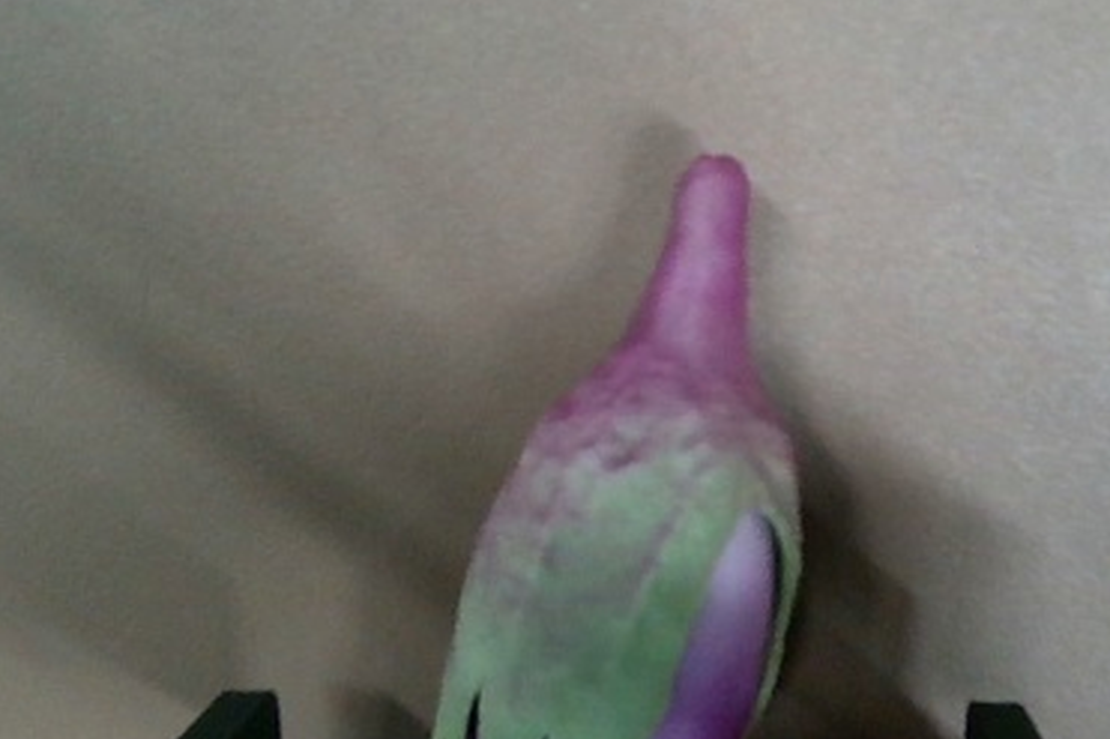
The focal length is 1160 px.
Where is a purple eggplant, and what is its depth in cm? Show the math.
Location: (638, 554)
Opposite edges: (469, 578), (778, 650)
Apparent size = sqrt((778 - 469)**2 + (650 - 578)**2) = 317 px
Physical size ~ 3.4 cm
Distance = focal length * physical size / apparent size = 1160 * 3.4 / 317 = 12.4 cm
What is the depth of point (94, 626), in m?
0.155
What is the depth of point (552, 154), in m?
0.140
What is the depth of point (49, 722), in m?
0.159
